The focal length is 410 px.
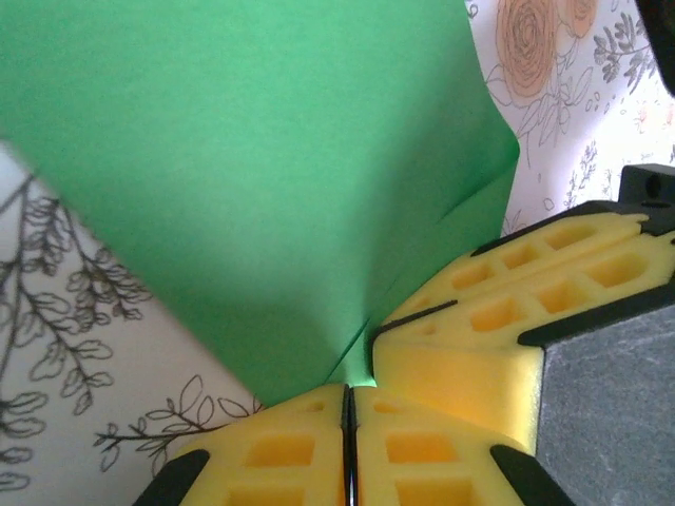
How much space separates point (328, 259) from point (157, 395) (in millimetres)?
39

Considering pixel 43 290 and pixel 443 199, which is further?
pixel 443 199

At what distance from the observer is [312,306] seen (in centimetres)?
8.4

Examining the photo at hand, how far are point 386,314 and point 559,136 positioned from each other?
0.104 metres

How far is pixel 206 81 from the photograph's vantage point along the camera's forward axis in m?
0.063

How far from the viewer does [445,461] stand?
0.223 feet

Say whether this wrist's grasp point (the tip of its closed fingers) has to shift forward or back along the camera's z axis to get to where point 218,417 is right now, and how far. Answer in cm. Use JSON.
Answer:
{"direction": "back", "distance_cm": 1.9}

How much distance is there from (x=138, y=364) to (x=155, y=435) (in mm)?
13

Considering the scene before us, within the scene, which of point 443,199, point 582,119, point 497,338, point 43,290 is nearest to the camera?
point 43,290

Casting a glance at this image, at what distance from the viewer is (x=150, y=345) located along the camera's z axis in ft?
0.210

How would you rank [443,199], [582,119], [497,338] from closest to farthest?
[497,338] < [443,199] < [582,119]

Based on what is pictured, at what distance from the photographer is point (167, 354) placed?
0.217 ft

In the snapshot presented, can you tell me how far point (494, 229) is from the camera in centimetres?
12.2

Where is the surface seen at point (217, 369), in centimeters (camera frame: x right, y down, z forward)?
(-2.2, 2.1, 7.3)

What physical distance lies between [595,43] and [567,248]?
116mm

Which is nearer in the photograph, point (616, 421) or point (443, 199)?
point (616, 421)

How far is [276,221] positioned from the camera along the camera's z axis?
0.246ft

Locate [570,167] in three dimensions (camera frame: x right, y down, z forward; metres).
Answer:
(0.091, -0.034, 0.162)

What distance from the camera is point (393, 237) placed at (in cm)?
9.6

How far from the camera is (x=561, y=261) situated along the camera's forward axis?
0.289 feet

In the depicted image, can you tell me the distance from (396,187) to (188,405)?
61mm

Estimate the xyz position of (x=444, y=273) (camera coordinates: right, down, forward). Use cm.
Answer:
(2.7, 0.5, 10.8)

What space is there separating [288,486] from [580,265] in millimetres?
69

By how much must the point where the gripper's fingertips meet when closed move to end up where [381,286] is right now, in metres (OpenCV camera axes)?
(0.008, -0.027, 0.003)

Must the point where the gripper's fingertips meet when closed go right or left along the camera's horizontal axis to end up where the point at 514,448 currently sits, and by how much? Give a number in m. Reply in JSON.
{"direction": "right", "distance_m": 0.025}

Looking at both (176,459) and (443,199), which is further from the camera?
(443,199)

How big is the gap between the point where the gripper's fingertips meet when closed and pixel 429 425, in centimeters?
2.7
